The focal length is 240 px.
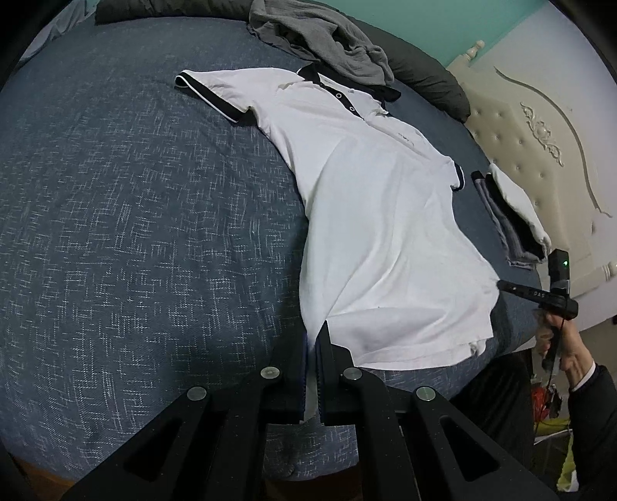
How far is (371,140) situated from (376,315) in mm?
334

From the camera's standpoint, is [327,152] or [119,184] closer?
[119,184]

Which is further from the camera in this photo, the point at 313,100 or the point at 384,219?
the point at 313,100

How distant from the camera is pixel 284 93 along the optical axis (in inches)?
13.32

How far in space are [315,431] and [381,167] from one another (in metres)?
0.389

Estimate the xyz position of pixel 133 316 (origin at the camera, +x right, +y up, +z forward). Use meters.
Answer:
(-0.145, -0.045, 0.152)

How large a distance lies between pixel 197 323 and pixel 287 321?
0.267 ft

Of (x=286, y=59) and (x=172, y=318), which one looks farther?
(x=286, y=59)

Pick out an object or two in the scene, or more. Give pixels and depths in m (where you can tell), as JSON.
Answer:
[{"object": "cream headboard", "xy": [540, 127]}, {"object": "blue bed cover", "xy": [135, 231], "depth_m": 0.178}, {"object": "dark pillow", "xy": [428, 81], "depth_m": 0.763}, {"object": "crumpled grey garment", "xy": [324, 42]}, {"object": "white polo shirt", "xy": [370, 216], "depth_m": 0.305}]

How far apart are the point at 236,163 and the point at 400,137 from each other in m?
0.395

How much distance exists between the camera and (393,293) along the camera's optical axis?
26.2cm

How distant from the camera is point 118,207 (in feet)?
0.567

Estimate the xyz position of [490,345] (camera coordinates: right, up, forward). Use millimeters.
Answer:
(360, -167, 352)

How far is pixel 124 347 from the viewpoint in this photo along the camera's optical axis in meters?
0.138

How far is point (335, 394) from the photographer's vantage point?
74 mm

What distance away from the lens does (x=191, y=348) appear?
0.167 m

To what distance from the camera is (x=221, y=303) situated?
19.5 cm

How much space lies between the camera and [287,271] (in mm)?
239
